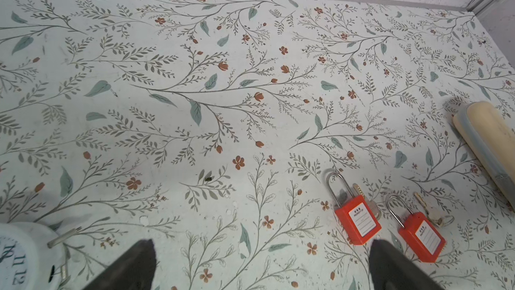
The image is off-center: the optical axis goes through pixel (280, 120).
**Question:** What would the coordinates of the small red padlock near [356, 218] be in the camera's reference frame (x right, y forward, z up), in mm?
**Answer:** (121, 296, -118)

**Question:** Work out the vector from the gripper's fingertips to the white alarm clock, giving x, y, z in mm along the camera axes x right, y forward, z up.
**Answer:** (-212, 99, -61)

